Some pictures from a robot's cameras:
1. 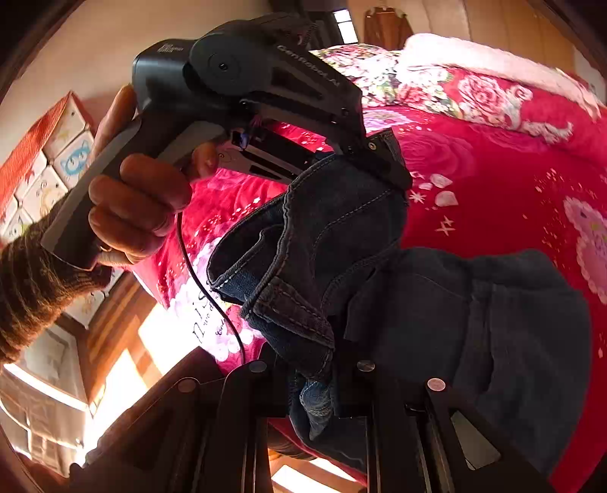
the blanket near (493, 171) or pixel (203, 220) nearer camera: The blanket near (493, 171).
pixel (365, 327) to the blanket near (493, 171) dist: 38 centimetres.
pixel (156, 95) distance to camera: 8 centimetres.
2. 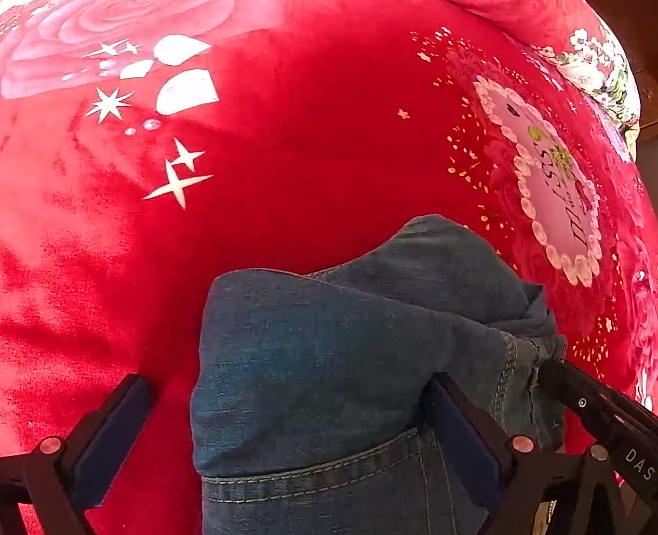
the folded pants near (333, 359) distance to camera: 9 centimetres.
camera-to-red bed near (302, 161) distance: 15 centimetres.
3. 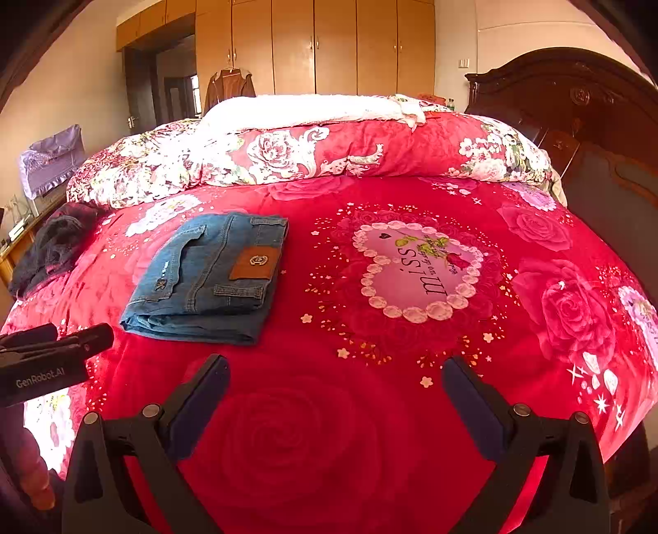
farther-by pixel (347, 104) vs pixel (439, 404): 33 centimetres.
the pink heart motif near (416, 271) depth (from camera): 34 centimetres.
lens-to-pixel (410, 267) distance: 35 centimetres.
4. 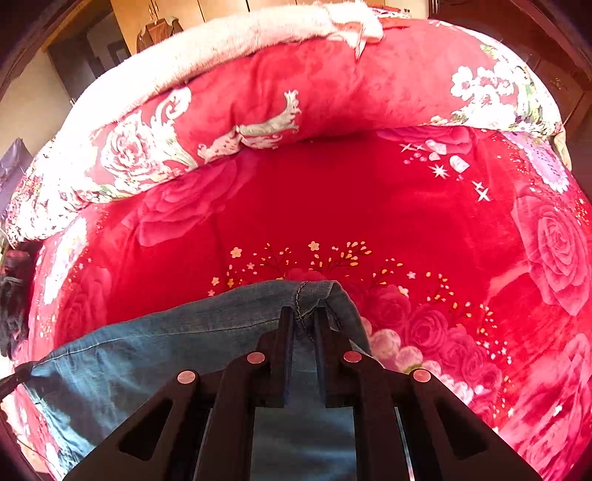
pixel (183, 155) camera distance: 29 centimetres.
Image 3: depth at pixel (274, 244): 35 centimetres.
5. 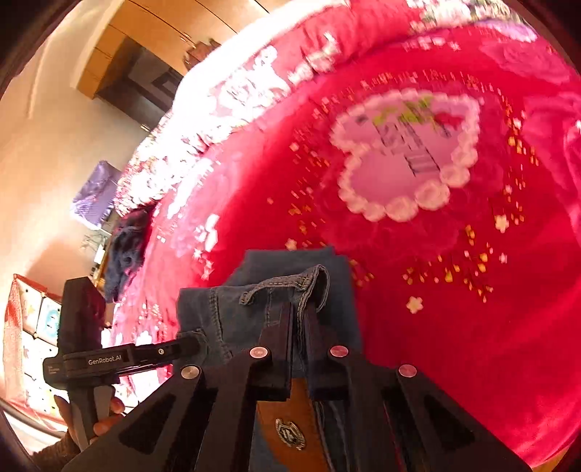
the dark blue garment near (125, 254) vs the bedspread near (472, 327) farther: The dark blue garment.
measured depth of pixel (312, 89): 42 centimetres.
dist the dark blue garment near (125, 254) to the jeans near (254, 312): 79 centimetres.
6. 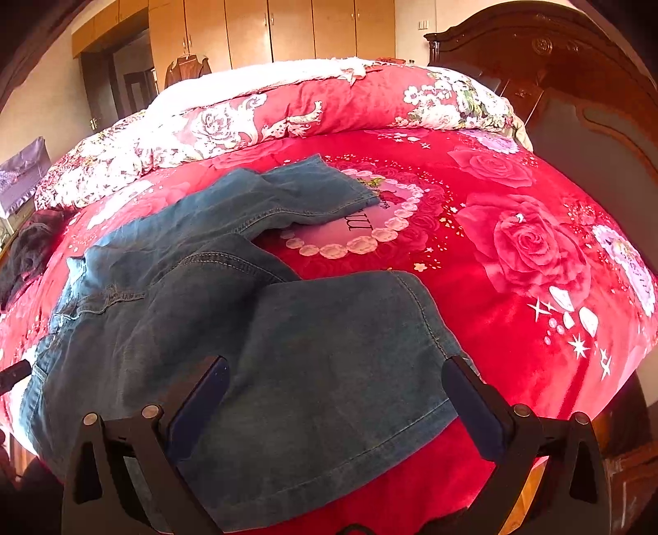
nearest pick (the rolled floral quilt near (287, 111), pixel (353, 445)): Pixel (353, 445).
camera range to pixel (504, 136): 64 centimetres.
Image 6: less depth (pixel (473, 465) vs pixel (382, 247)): Pixel (473, 465).
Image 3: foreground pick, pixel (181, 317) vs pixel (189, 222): Pixel (181, 317).
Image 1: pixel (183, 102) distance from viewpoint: 9 centimetres.
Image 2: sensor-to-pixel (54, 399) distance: 8 centimetres.
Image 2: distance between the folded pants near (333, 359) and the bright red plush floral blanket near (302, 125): 12 centimetres.
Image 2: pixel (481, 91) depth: 26 centimetres.
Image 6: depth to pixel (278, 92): 48 centimetres.
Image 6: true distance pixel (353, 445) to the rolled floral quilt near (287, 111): 65 centimetres.
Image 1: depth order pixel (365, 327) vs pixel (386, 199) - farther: Pixel (365, 327).
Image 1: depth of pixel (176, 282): 38 centimetres.
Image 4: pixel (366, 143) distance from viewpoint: 30 centimetres.
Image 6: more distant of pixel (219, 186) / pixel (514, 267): Pixel (219, 186).
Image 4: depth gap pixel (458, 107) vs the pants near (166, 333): 9 centimetres.
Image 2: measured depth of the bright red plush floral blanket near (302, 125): 16 centimetres.
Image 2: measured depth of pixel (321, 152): 16 centimetres.
